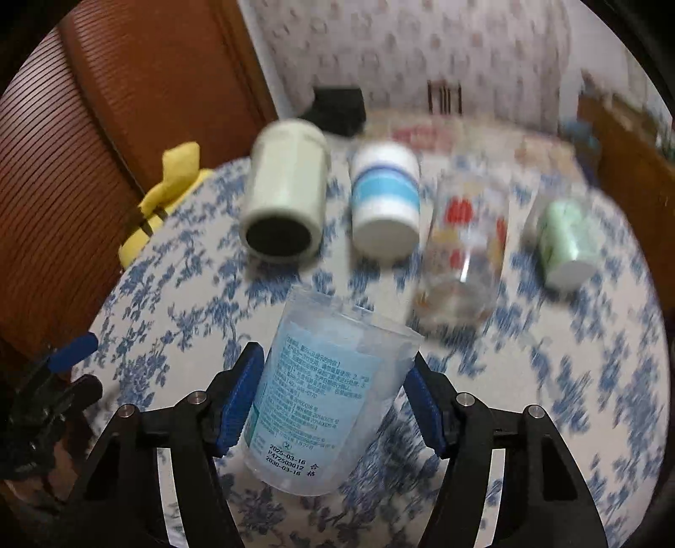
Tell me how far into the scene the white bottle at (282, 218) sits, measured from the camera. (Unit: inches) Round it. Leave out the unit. 7
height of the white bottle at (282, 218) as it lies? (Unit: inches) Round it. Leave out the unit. 3
